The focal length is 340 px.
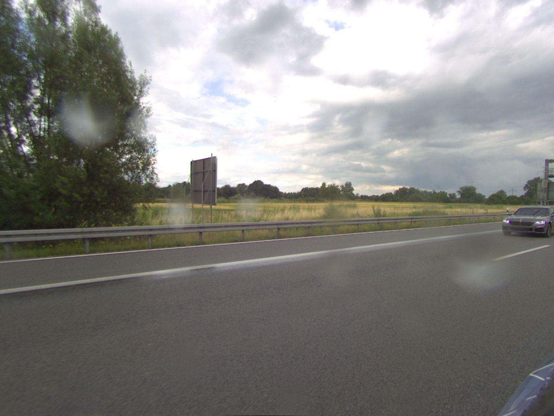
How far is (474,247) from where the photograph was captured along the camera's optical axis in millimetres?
12534

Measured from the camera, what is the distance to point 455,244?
503 inches

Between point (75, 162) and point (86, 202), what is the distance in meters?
1.61

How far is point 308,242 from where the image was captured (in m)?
13.1

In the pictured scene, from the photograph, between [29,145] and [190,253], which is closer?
[190,253]

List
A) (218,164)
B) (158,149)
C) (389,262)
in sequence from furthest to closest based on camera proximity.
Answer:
1. (218,164)
2. (158,149)
3. (389,262)

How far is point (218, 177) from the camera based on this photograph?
1736 centimetres

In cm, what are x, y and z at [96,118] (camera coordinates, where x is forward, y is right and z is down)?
(1142, -615, -292)

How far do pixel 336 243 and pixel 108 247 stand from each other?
26.4 feet

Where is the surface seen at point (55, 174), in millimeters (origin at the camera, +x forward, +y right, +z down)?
(11276, -7430, -1078)

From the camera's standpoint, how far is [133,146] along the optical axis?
12.9m

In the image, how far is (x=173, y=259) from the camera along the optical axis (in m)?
8.96

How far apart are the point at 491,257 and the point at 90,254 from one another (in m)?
11.4

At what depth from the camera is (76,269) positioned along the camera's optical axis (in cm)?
759

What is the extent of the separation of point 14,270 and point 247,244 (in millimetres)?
6952

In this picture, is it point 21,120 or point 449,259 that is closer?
point 449,259

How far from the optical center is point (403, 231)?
1909cm

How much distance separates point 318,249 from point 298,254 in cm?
130

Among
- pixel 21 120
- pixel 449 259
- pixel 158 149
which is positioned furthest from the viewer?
pixel 158 149

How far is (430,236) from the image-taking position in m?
15.8

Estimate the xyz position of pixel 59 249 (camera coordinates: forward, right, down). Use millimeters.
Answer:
(10617, -6865, 1252)

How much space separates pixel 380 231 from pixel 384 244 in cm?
617

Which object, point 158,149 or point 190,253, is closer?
point 190,253
